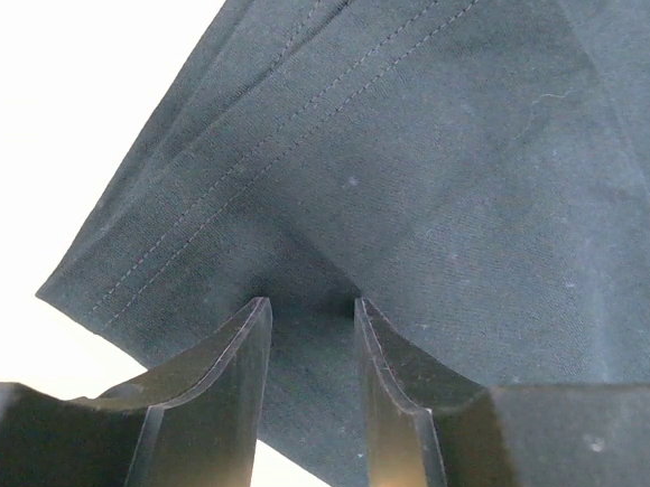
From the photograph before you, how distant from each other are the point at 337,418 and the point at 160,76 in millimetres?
130

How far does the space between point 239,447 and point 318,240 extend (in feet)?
0.23

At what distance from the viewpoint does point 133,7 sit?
125mm

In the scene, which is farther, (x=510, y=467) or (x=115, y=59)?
(x=115, y=59)

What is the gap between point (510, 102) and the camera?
143 mm

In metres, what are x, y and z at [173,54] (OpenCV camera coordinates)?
(-0.044, -0.055, 0.129)

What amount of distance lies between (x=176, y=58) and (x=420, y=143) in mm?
79

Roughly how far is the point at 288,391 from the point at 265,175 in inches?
3.04

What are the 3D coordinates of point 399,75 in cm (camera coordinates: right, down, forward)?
(2.3, -5.2, 13.7)

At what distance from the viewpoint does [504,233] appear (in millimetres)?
150

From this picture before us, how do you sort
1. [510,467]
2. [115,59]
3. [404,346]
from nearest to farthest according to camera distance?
1. [510,467]
2. [404,346]
3. [115,59]

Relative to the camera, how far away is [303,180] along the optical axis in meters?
0.14

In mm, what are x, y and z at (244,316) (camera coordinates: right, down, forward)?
(-23, 21, 126)

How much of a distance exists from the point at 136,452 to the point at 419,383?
48 millimetres

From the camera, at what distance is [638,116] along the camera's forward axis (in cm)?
14.7

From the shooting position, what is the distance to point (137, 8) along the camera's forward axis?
0.13 metres

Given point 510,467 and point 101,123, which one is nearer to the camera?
point 510,467

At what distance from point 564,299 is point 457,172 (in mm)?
64

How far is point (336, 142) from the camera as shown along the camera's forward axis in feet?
0.46

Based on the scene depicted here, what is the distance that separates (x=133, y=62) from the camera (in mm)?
129

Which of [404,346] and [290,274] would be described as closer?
[404,346]

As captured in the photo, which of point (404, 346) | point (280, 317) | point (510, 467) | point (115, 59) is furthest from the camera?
point (280, 317)

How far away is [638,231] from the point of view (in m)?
0.16
